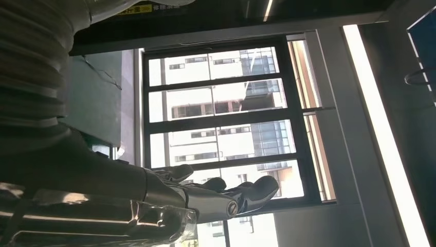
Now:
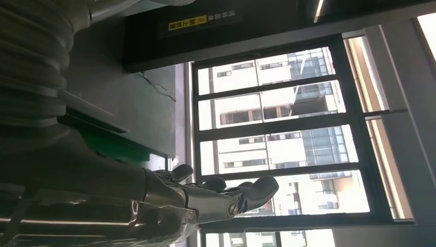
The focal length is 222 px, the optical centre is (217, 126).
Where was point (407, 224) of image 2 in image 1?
[331, 204]
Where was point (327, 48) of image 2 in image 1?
[273, 48]
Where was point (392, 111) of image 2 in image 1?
[324, 108]
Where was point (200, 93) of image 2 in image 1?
[151, 85]
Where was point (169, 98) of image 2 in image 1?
[115, 85]
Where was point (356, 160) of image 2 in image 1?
[294, 151]
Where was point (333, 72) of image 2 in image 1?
[278, 71]
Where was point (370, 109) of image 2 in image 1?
[308, 106]
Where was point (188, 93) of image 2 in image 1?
[138, 83]
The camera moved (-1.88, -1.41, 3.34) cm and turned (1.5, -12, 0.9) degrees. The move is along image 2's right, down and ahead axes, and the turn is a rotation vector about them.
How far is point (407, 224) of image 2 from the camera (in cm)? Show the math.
Same point in image 1: (331, 204)
Lens distortion: small
Corrected for the turn = (331, 204) rotated by (-1.5, 12, -0.9) degrees = (401, 220)
Disparity in x = 401 − 407 = -6 px, too small to triangulate
Depth ≈ 186.7 cm
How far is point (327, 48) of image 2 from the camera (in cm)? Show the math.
Same point in image 1: (273, 48)
Lens distortion: small
Corrected for the turn = (273, 48) rotated by (-1.5, 12, -0.9) degrees = (324, 47)
Disparity in x = 324 − 327 = -3 px, too small to triangulate
Depth ≈ 269.7 cm
